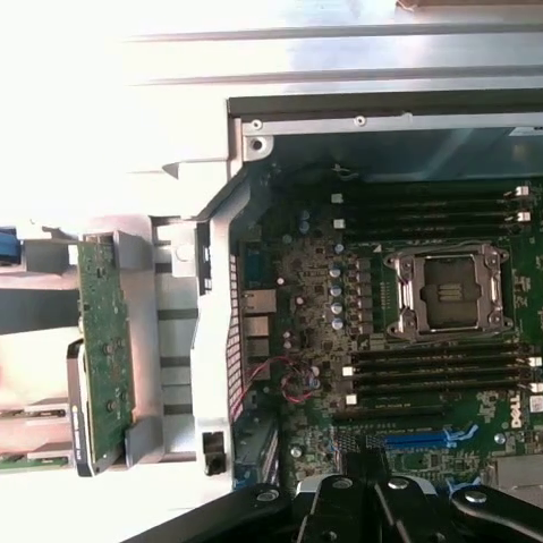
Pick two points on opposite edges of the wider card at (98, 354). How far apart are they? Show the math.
Physical size ≈ 16.5 cm
Edge pixels: (92, 235), (105, 468)
Apparent size = √((105 - 92)² + (468 - 235)²) = 233 px
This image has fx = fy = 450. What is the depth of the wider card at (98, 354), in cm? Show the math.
Distance = focal length · physical size / apparent size = 450 · 16.5 / 233 = 31.9 cm
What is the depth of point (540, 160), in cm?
32.2
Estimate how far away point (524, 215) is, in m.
0.350
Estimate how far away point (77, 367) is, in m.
0.292
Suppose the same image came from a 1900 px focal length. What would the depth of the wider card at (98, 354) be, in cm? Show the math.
Distance = focal length · physical size / apparent size = 1900 · 16.5 / 233 = 134.5 cm
